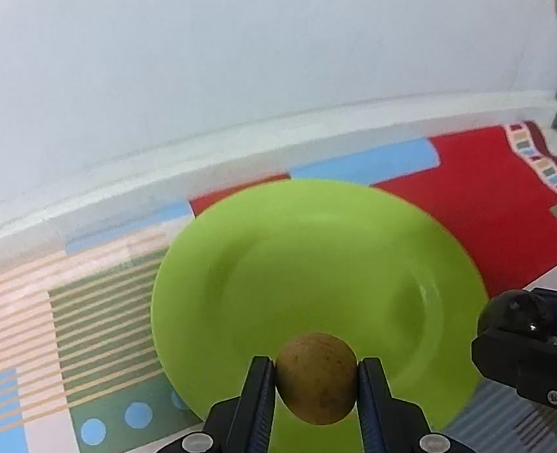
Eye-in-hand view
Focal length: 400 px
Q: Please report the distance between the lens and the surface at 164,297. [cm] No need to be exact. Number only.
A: 24
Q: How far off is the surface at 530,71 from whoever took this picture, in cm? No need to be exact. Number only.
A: 41
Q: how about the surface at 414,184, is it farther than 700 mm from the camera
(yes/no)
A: No
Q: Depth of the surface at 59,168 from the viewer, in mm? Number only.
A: 258
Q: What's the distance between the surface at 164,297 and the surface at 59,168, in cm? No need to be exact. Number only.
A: 13
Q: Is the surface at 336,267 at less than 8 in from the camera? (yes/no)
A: No
